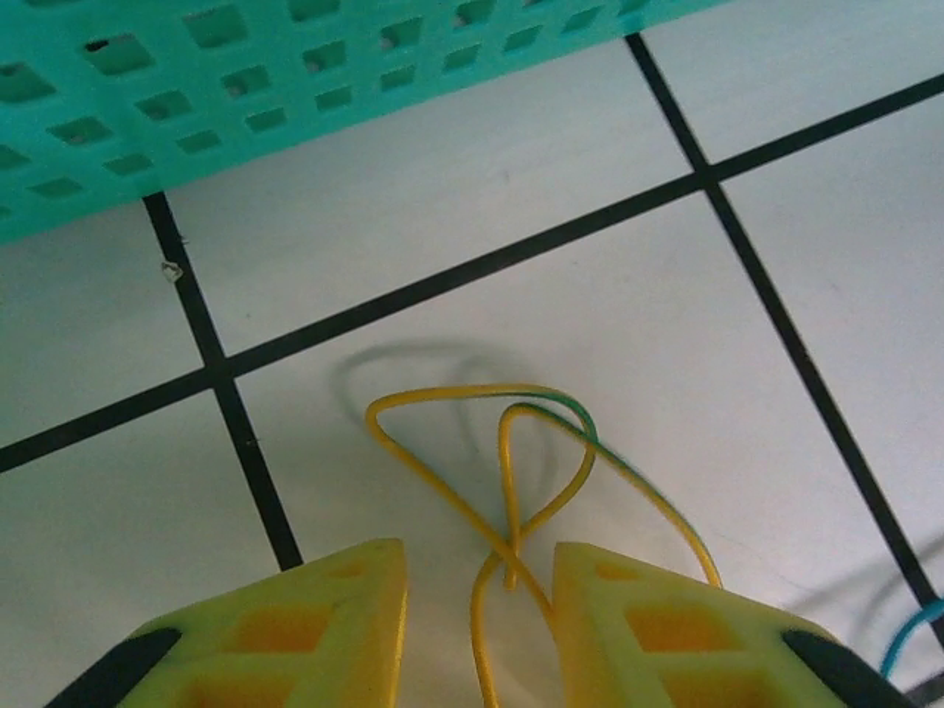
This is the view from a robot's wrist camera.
- If I want the fingers aimed exactly at the teal basket at x=133, y=99, how do I shift them without going forward?
- 41 mm to the left, 69 mm up
- From where this photo was taken, how far away is the teal basket at x=133, y=99?
- Approximately 68 mm
